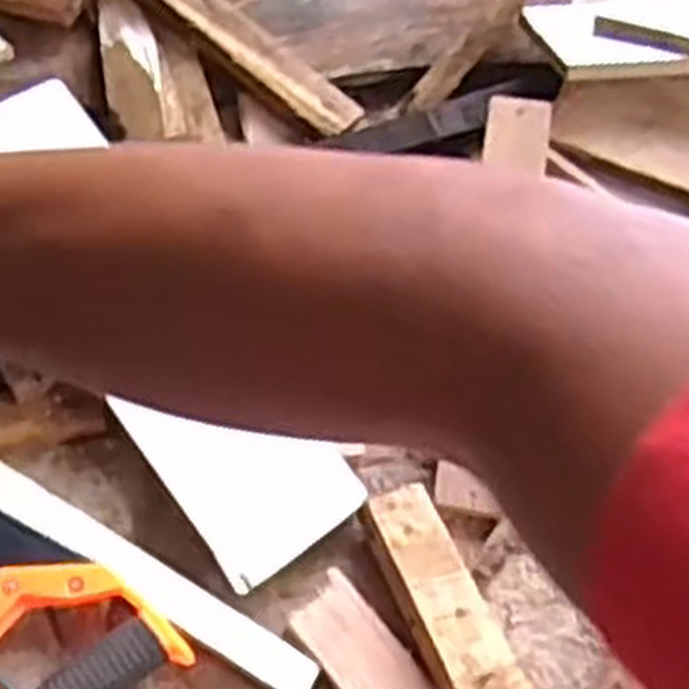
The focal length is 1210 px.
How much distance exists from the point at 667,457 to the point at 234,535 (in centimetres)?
64.5

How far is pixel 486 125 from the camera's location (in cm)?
99.8

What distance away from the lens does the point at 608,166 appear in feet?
3.354

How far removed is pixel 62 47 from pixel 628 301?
905 mm

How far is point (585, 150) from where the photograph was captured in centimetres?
103.0

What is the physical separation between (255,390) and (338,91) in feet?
2.585

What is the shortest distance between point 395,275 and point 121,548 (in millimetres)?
614

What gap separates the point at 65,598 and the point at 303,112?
1.492 ft

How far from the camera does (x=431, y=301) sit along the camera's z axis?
251 mm

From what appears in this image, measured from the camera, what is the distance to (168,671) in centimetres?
81.4

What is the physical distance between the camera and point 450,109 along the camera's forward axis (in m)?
1.038

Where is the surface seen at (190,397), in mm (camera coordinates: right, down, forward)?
(-38, 13, 299)

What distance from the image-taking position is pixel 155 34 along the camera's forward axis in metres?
1.027

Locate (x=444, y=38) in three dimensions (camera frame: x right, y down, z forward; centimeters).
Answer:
(9.1, -27.8, 109.3)

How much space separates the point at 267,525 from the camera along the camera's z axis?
2.736ft

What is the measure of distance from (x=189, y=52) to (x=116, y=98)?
7.5cm

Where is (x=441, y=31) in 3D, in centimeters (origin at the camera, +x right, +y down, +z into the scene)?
(8.8, -28.5, 109.7)

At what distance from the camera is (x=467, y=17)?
1.098 metres
